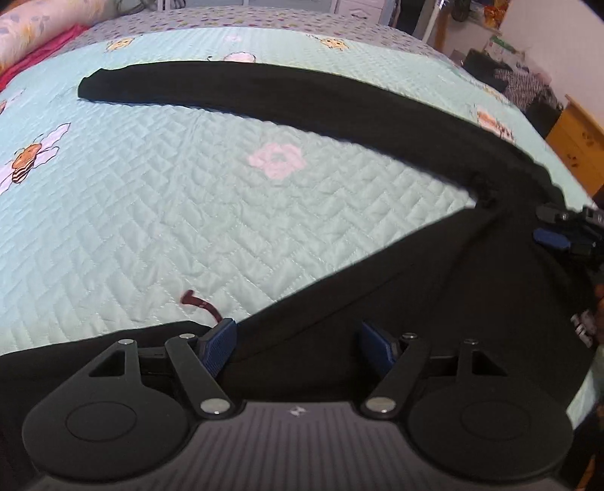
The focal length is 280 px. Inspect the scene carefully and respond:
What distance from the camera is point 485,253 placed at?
214 millimetres

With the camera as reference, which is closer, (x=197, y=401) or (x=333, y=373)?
(x=197, y=401)

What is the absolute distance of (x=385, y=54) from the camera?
0.590 meters

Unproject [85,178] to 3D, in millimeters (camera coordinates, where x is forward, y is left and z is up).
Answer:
(205, 203, 77)

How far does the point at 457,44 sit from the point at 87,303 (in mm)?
2981

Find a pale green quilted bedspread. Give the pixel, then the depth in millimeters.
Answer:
(150,211), 195 millimeters

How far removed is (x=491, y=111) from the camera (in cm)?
52.4

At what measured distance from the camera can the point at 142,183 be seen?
0.686 ft

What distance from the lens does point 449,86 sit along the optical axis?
546 mm

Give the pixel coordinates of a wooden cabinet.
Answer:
(573, 143)

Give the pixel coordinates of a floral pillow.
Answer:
[41, 27]

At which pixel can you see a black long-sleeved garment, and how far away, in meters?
[396, 272], 0.190 meters

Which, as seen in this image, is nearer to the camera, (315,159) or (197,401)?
(197,401)

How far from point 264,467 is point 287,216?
18.3cm

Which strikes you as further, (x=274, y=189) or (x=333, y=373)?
(x=274, y=189)

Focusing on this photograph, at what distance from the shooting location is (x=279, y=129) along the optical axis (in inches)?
10.84

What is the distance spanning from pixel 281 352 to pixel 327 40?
0.755 metres

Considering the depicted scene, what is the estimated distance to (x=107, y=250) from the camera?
0.558 ft

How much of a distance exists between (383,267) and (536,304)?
0.574 ft

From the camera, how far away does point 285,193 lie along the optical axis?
225 millimetres

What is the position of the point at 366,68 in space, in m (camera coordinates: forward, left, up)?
(0.472, -0.144, 0.393)
